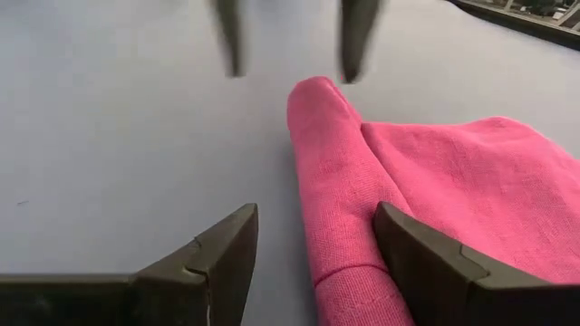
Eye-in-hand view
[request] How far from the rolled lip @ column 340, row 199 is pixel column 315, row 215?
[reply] I'd say 1.1 centimeters.
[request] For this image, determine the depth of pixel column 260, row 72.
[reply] Pixel column 260, row 72 sits about 22.2 centimeters away.
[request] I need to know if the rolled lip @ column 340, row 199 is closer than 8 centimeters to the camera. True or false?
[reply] false
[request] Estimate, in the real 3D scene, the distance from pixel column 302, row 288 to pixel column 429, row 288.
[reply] Best guess: 5.4 centimeters.
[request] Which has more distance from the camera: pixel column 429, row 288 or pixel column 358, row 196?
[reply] That would be pixel column 358, row 196.
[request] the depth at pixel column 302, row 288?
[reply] I'd say 11.4 centimeters.
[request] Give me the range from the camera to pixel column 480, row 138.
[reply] I'd say 16.2 centimeters.
